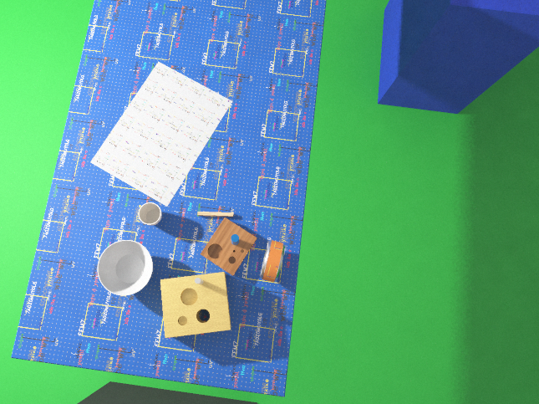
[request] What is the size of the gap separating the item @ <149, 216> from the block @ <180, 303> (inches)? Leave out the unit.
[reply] 4.7
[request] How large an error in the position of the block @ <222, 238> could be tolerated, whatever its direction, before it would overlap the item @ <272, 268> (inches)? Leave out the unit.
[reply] 1.0
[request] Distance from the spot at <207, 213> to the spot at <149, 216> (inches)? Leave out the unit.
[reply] 5.2
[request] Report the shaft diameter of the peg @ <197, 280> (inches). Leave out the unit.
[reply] 0.5
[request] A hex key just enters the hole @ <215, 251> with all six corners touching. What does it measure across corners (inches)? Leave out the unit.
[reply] 1.3
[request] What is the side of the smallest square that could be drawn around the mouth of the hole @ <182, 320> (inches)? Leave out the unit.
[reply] 0.7
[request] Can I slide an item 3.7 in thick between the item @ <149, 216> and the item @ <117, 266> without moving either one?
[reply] no
